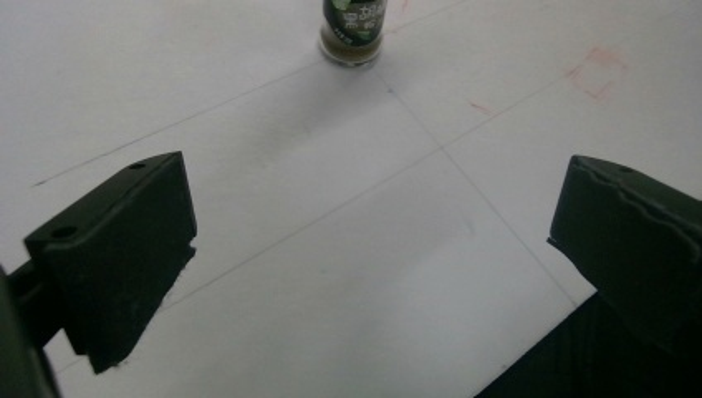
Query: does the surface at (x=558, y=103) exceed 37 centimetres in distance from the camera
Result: No
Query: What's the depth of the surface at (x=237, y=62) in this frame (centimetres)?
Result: 22.4 centimetres
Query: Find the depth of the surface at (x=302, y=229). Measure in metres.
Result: 0.181 metres
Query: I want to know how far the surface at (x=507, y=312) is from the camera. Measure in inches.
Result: 6.7 inches
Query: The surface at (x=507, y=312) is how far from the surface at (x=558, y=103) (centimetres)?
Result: 14.1 centimetres
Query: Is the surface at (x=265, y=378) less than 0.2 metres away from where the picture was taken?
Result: Yes
